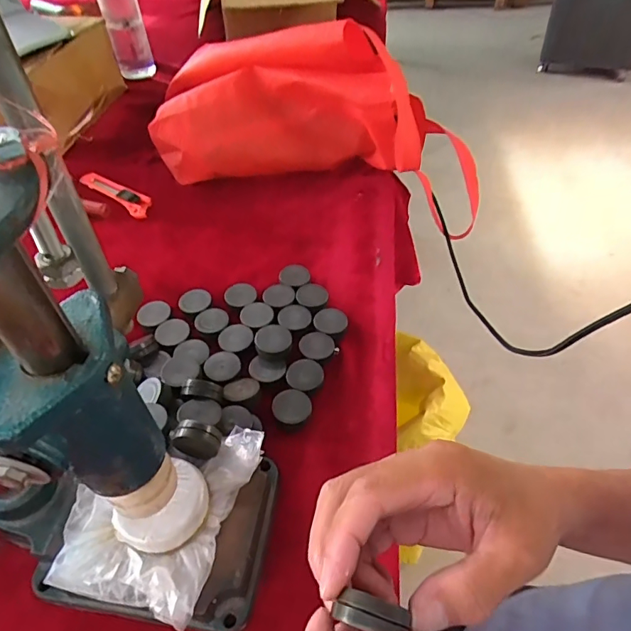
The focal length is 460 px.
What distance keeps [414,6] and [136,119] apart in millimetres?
2349

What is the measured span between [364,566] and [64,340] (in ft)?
0.580

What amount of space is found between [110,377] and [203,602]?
17.6 cm

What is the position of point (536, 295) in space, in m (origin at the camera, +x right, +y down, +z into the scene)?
(0.688, -0.061, 1.439)

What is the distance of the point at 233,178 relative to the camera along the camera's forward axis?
1.965 feet

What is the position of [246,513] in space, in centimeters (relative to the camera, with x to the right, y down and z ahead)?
(-4.7, 13.5, 31.5)

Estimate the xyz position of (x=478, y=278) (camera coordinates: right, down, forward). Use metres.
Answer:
(0.499, -0.114, 1.417)

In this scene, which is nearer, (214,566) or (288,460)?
(214,566)

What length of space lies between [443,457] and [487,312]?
123.7cm

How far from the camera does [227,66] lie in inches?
22.89

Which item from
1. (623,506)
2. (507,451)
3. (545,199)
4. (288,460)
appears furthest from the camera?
(545,199)

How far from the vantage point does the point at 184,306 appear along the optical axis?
1.516 ft

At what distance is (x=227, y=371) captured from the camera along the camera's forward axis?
0.413m

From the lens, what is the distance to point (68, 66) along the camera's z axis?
647 mm

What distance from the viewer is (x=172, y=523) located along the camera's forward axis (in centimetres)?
29.1

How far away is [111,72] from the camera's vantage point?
73.7 centimetres

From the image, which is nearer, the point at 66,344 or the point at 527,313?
the point at 66,344

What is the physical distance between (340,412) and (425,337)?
90.2cm

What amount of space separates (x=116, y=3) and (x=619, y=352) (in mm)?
1371

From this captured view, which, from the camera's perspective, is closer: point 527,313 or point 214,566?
point 214,566

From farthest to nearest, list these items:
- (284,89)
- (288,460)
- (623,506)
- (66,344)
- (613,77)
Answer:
(613,77) → (284,89) → (288,460) → (623,506) → (66,344)

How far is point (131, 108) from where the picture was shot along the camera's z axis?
2.343ft

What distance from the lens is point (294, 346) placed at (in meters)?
0.423
